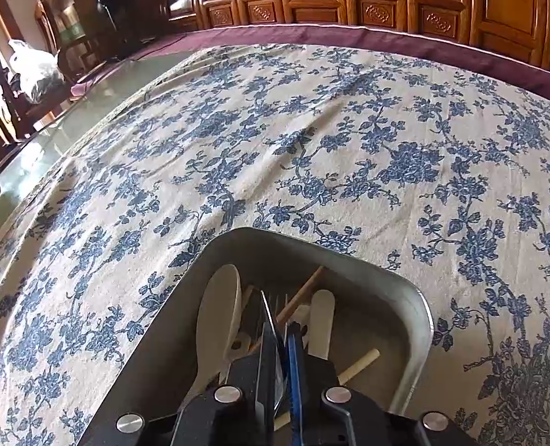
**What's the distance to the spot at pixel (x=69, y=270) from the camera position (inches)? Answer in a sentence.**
The camera sees the spot at pixel (x=69, y=270) at a depth of 9.9 inches.

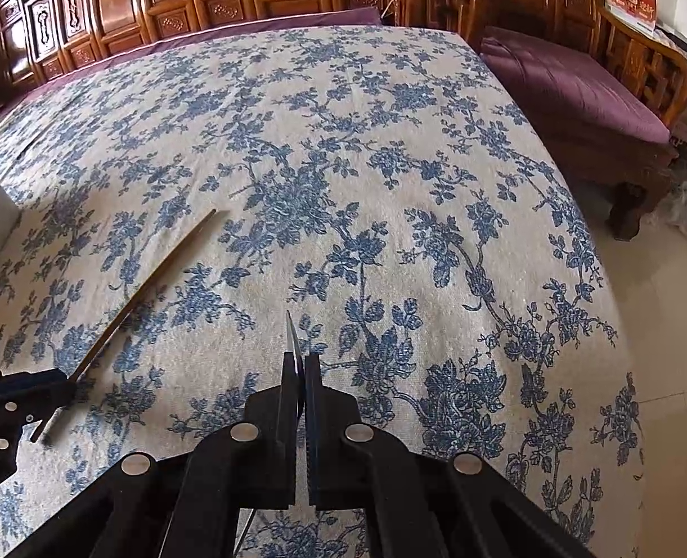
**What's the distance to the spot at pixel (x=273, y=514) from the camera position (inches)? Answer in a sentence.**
The camera sees the spot at pixel (x=273, y=514) at a depth of 5.1 inches.

